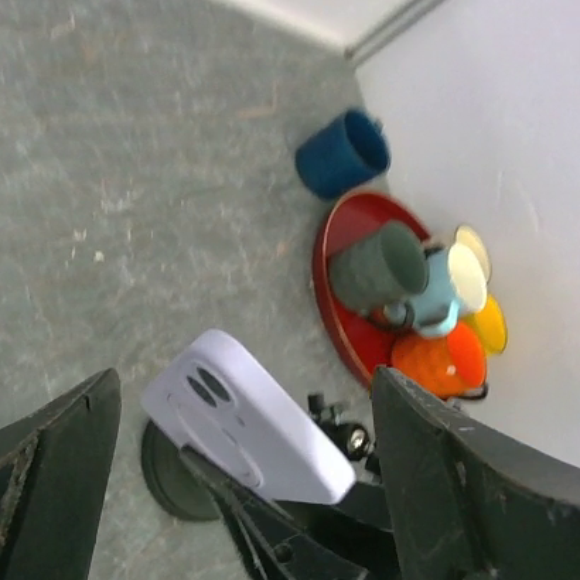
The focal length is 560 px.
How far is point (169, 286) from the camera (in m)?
0.518
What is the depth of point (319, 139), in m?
0.670
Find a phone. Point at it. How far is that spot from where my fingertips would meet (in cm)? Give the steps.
Where the fingertips would meet: at (245, 382), depth ≈ 14.9 cm
Phone: at (212, 402), depth ≈ 20.9 cm
Forward = object depth − fingertip depth = 20.9 − 14.9 = 6.0 cm
Right of the fingertips ≈ -1.3 cm
Down from the fingertips ≈ 1.5 cm
Total distance = √(forward² + right² + down²) = √(6.0² + (-1.3)² + 1.5²) = 6.3 cm
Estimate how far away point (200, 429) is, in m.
0.251
